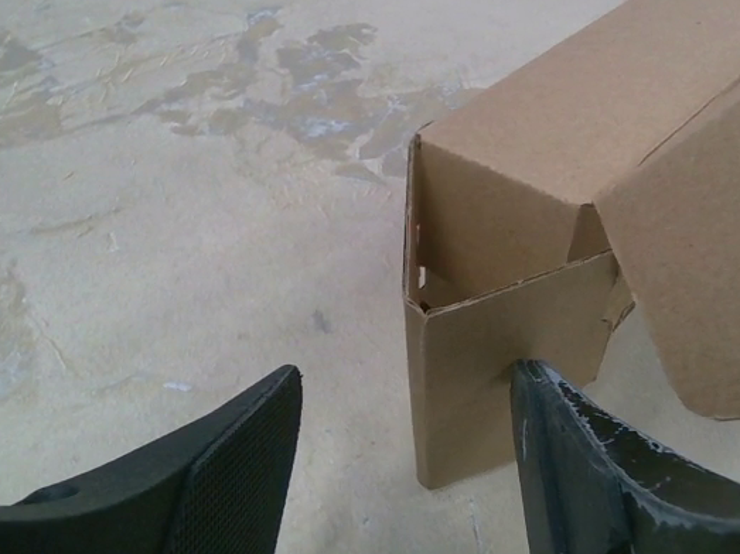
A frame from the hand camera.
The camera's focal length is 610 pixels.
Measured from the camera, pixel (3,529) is 4.8 cm away.
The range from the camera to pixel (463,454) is 17.4 cm.
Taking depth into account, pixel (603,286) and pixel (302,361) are 11.8 cm apart.
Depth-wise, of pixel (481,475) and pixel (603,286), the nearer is pixel (603,286).
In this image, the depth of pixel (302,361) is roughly 21.9 cm.
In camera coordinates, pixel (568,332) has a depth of 14.5 cm.
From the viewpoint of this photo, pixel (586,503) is 8.0 cm away.
